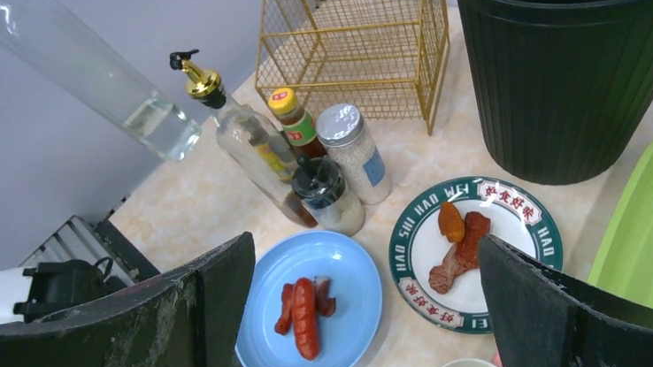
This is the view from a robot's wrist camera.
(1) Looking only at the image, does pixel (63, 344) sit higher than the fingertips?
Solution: No.
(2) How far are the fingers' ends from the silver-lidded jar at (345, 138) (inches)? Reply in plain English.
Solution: About 11.8 inches from the silver-lidded jar at (345, 138).
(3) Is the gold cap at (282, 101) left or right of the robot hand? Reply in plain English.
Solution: I'd say left.
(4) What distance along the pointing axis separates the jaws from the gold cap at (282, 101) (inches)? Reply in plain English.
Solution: 10.9 inches ahead.
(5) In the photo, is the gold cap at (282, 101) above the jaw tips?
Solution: Yes.
